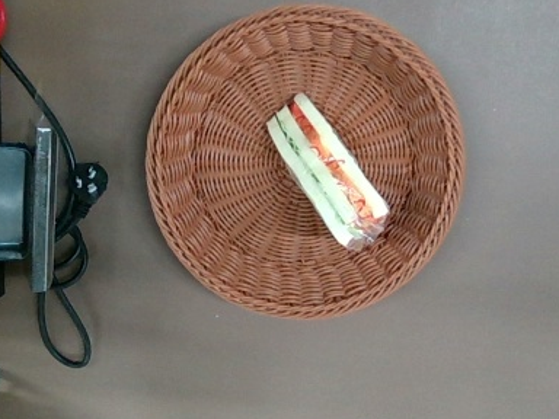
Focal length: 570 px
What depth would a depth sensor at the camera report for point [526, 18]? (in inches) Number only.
21.3
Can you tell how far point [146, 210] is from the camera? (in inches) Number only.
22.8
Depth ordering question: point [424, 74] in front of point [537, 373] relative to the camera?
yes
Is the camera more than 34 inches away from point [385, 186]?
no
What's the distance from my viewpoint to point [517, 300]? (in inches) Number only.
24.1
